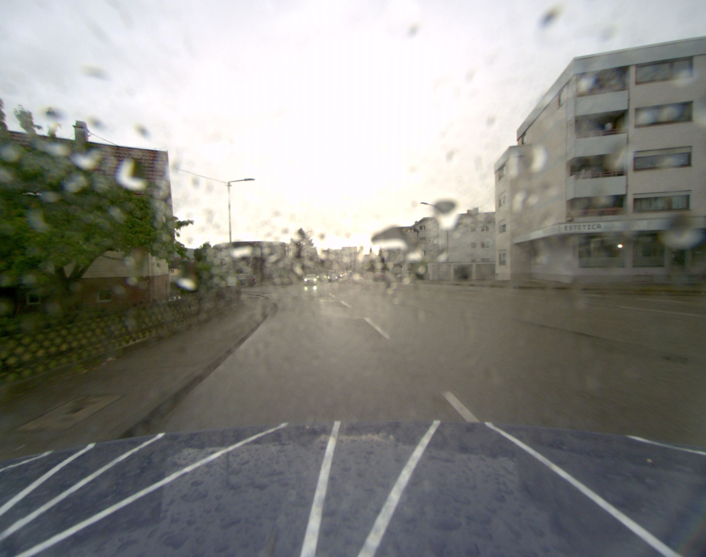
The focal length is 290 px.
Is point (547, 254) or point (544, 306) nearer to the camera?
point (544, 306)

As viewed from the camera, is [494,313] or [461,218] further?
[461,218]

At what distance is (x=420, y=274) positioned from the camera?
152 feet

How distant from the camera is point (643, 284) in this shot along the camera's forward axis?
63.3 feet

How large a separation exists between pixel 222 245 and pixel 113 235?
54.1 metres

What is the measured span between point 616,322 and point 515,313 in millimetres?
2564

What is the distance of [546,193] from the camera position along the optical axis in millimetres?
24939

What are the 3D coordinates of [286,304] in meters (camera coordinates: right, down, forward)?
(-3.60, 1.41, 15.57)

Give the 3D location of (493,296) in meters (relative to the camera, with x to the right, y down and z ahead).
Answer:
(7.17, 0.92, 15.52)

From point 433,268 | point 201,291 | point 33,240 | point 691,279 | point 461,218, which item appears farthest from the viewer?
point 461,218

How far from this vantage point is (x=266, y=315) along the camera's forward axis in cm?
1110

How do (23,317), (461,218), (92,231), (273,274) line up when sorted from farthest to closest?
(273,274), (461,218), (23,317), (92,231)

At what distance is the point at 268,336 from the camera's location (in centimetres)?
773

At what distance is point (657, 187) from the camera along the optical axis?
19.9 metres

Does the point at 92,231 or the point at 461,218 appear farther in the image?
the point at 461,218

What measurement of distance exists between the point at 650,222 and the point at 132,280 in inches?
1146

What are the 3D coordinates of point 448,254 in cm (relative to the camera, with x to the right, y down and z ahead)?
(1523, -389, 4843)

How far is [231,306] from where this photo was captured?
12.0 metres

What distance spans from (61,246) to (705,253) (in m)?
32.2

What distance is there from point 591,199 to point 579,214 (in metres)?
2.57

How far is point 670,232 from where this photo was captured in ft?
65.4

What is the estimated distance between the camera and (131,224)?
8.15 m

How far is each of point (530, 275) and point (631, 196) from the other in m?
9.70
